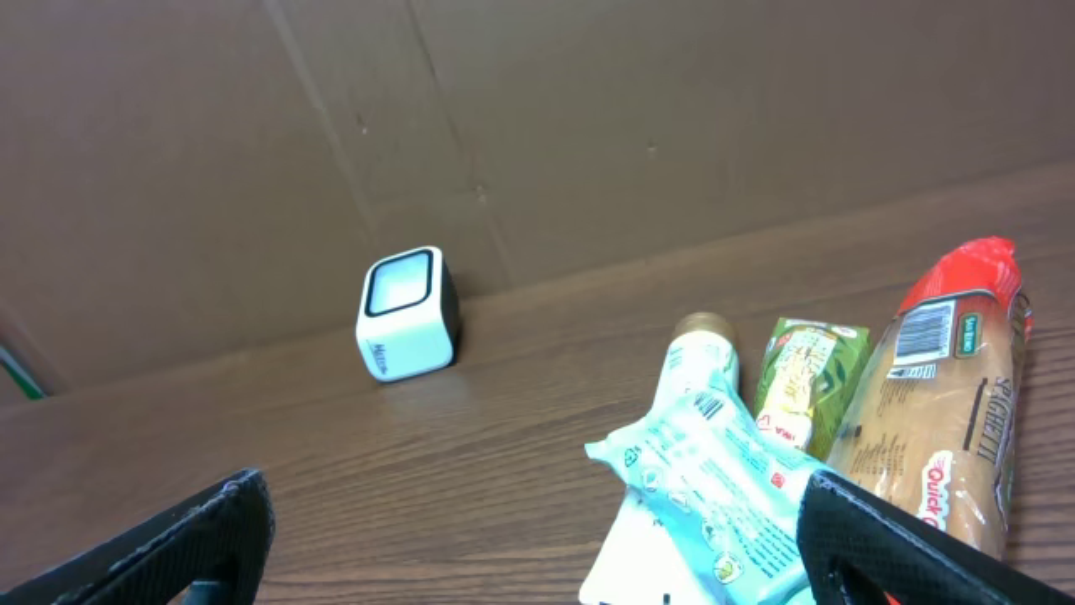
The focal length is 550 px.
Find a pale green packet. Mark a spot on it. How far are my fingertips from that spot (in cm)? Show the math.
Where the fingertips would meet: pixel (531, 500), depth ≈ 9.5 cm
Pale green packet: pixel (718, 478), depth ≈ 23.8 cm
Ahead = object depth − fingertip depth = 23.8 − 9.5 = 14.3 cm
Right of the fingertips ≈ 8.2 cm
Down from the fingertips ≈ 4.3 cm
Total distance = √(ahead² + right² + down²) = √(14.3² + 8.2² + 4.3²) = 17.0 cm
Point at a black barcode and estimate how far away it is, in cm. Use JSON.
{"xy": [924, 341], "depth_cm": 29.1}
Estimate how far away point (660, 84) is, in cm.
53.6
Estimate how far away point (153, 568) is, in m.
0.067
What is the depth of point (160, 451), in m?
0.564
